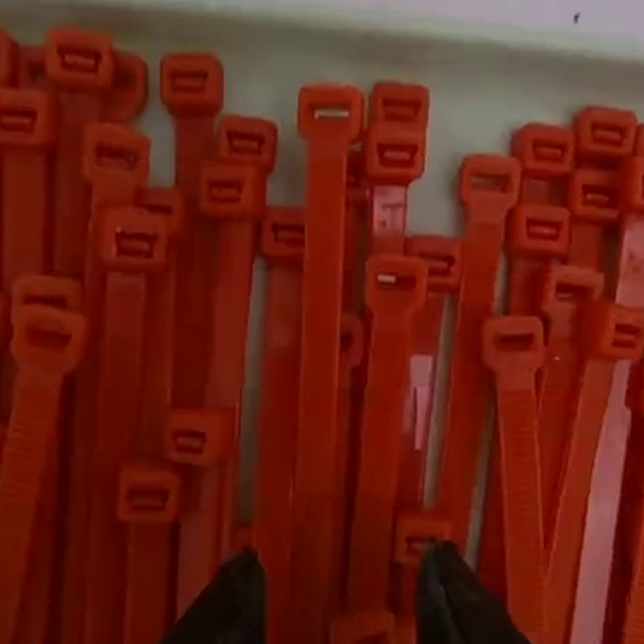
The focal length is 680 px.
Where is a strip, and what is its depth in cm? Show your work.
Position in the image: (488, 183)
Edge pixels: (465, 543), (490, 155)
Apparent size = √((490 − 465)² + (543 − 155)²) = 389 px
Real size ≈ 6.2 cm
Distance from the camera = focal length × real size ÷ apparent size = 680 × 6.2 ÷ 389 = 10.8 cm
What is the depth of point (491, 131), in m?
0.111
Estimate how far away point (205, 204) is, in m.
0.102
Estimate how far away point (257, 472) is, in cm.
10.5
